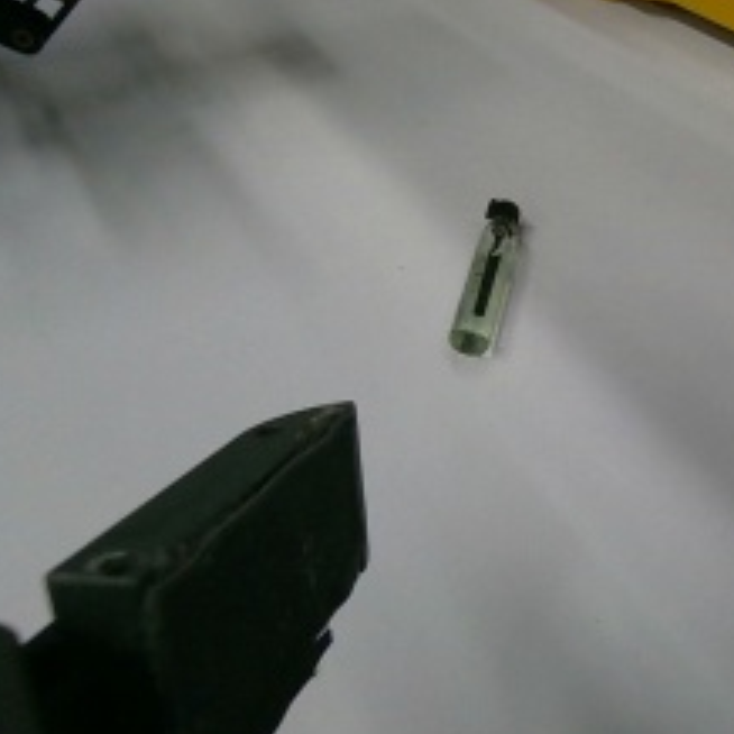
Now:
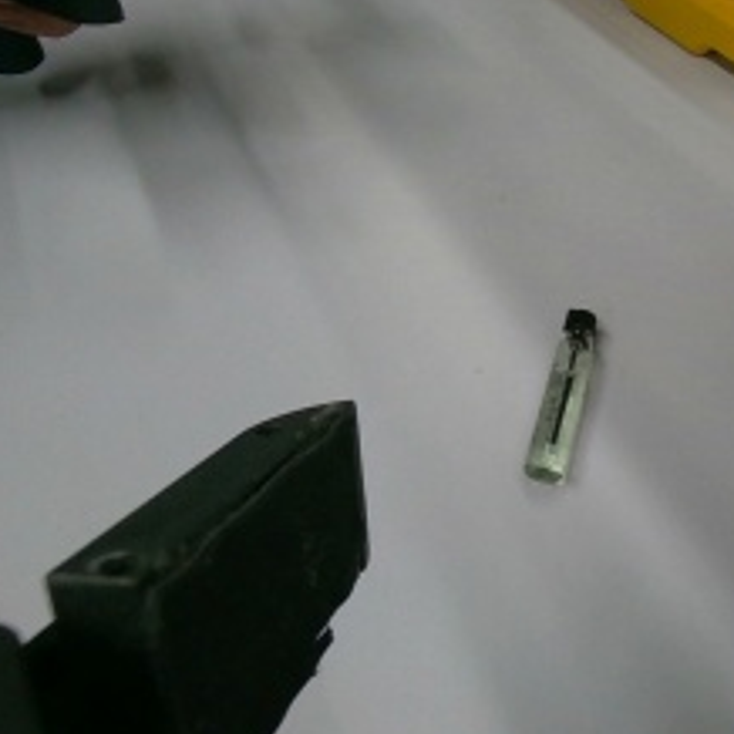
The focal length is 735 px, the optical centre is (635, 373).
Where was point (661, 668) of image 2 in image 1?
[597, 507]
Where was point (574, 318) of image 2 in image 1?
[496, 209]
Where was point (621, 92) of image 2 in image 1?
[539, 32]
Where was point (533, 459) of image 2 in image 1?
[458, 327]
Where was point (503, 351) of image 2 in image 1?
[426, 249]
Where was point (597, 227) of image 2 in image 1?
[519, 140]
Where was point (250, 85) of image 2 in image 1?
[160, 45]
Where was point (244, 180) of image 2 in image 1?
[152, 123]
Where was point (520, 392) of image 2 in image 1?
[444, 281]
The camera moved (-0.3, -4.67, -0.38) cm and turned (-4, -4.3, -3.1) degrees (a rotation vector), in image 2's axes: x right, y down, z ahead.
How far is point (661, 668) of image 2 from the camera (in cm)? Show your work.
In image 1: (597, 507)
Lens distortion: small
With the camera's turn undone = (597, 507) rotated by (4, 4.3, 3.1) degrees = (647, 454)
Disparity in y = 454 - 668 = -214 px
Pixels from centre = 454 - 373 = 81 px
Depth = (focal length * move down - pixels from centre * move ahead) / disparity = (735 * (-4.67) - 81 * (-0.38)) / (-214) = (-3432.45 - (-30.78)) / (-214) = -3401.67 / (-214) = 15.9 cm
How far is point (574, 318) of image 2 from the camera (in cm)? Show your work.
In image 1: (496, 209)
Lens distortion: small
With the camera's turn undone = (496, 209) rotated by (4, 4.3, 3.1) degrees = (561, 150)
Disparity in y = 150 - 318 = -168 px
Pixels from centre = 150 - 373 = -223 px
Depth = (focal length * move down - pixels from centre * move ahead) / disparity = (735 * (-4.67) - (-223) * (-0.38)) / (-168) = (-3432.45 - 84.74) / (-168) = -3517.19 / (-168) = 20.9 cm
